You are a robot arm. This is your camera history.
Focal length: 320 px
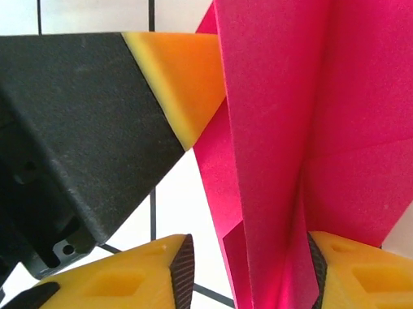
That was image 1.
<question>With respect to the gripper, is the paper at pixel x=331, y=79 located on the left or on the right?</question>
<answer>To line up with the paper at pixel x=331, y=79, the gripper must shift right.</answer>
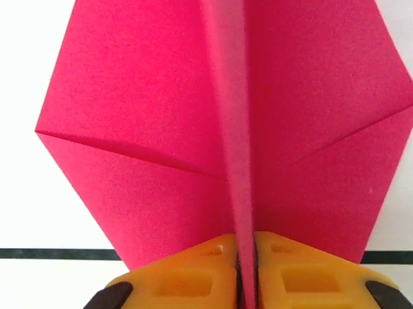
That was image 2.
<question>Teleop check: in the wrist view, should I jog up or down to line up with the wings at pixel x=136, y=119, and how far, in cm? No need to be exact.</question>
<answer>On the wrist cam picture, the wings at pixel x=136, y=119 is away from where the fingers aim, vertically, by 4 cm up.</answer>
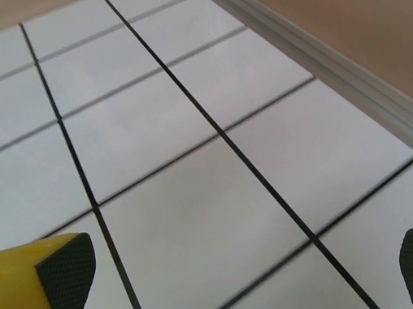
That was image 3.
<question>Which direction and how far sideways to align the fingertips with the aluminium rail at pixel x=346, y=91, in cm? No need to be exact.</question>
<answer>Laterally, the aluminium rail at pixel x=346, y=91 lies away from the gripper tips by 8 cm to the right.</answer>
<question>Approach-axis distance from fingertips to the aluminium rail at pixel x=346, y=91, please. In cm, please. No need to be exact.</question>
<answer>The remaining forward travel before the fingers are even with the aluminium rail at pixel x=346, y=91 is 17 cm.</answer>
